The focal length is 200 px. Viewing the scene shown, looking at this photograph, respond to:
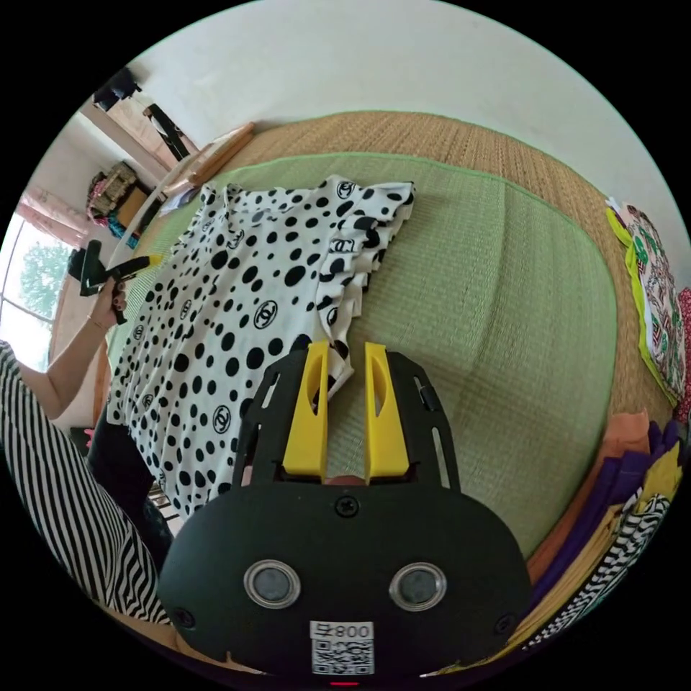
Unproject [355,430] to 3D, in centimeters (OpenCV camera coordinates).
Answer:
(0.9, 8.3, 20.7)

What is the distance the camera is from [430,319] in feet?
0.679

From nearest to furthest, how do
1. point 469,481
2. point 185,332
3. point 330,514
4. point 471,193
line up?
point 330,514 < point 469,481 < point 471,193 < point 185,332

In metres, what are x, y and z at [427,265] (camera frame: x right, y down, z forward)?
(0.097, -0.105, 0.218)

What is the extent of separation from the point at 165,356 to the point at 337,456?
1.238ft

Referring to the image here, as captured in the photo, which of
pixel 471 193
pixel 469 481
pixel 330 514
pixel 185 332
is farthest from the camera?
pixel 185 332

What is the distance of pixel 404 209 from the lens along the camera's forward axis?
227 millimetres

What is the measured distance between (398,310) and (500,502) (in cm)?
25.5

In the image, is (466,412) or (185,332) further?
(185,332)

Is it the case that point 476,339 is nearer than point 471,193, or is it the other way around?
point 476,339

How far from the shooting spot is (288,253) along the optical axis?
0.268 metres

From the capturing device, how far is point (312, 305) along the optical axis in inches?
9.14

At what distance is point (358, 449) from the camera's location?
0.666 feet

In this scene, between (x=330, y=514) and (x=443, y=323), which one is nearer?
(x=330, y=514)

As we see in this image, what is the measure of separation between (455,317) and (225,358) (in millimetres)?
305

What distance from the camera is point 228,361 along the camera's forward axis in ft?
0.856

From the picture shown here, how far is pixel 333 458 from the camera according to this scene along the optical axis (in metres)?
0.207

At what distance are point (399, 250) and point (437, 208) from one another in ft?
0.322

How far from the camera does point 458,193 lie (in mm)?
222

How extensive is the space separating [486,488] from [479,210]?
1.171ft

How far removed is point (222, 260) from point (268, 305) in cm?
16.5

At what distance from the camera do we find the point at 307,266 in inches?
9.99

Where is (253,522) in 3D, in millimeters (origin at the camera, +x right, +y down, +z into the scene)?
(-25, 45, 39)
